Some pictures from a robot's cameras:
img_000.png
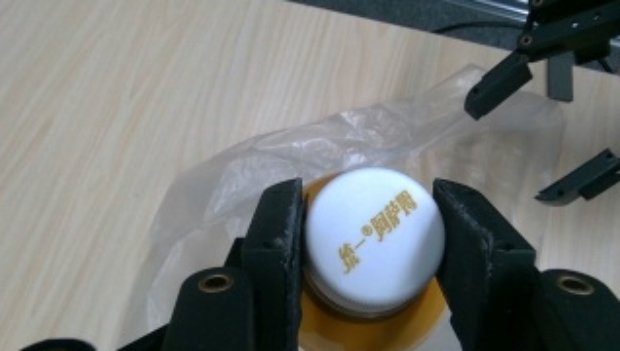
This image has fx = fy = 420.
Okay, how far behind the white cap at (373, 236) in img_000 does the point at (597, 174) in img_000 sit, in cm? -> 10.2
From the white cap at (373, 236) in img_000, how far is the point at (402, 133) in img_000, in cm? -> 25.3
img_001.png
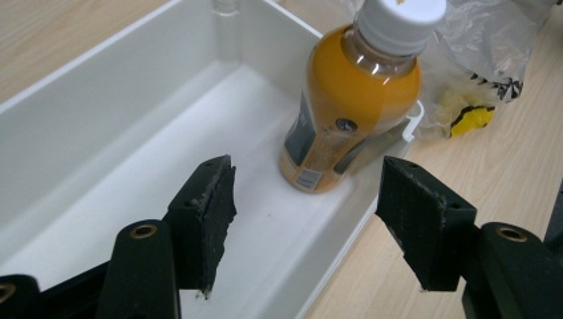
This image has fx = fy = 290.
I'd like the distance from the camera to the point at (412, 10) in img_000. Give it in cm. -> 122.0
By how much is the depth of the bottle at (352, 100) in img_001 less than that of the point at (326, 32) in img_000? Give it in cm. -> 24.8
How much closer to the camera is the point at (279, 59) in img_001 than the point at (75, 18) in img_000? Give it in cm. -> 14.1
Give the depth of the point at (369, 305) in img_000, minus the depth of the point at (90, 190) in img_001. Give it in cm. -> -14.0
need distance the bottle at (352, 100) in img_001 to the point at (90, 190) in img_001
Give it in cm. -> 21.2
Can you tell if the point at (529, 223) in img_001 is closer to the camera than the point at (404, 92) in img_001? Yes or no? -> No.
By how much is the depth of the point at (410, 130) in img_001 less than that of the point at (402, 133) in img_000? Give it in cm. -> 14.1
